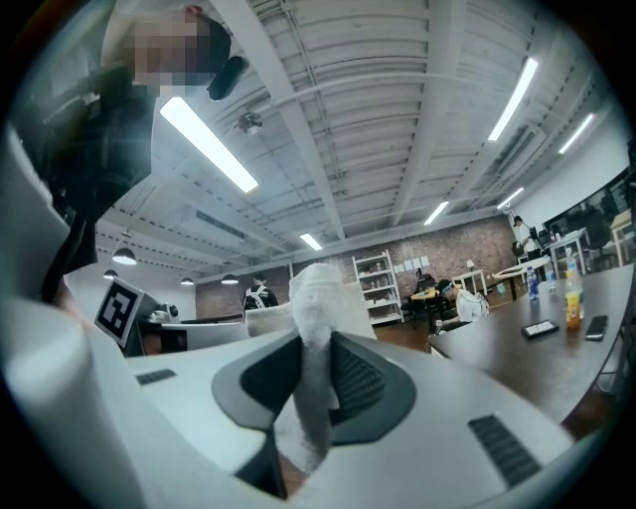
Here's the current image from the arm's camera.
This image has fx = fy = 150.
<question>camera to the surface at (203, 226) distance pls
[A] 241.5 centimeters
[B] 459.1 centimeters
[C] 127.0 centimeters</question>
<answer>A</answer>
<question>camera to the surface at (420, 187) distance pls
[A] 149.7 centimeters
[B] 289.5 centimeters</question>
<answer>B</answer>
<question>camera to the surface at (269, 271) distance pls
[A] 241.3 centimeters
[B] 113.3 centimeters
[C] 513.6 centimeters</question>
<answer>C</answer>
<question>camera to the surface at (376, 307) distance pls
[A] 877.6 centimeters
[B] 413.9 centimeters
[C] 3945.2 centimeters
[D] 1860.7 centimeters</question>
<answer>B</answer>
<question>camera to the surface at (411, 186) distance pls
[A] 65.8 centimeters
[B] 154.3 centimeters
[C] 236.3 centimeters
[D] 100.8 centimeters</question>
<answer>C</answer>
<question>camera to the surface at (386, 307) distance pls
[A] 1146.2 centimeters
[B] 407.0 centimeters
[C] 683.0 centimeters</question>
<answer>B</answer>
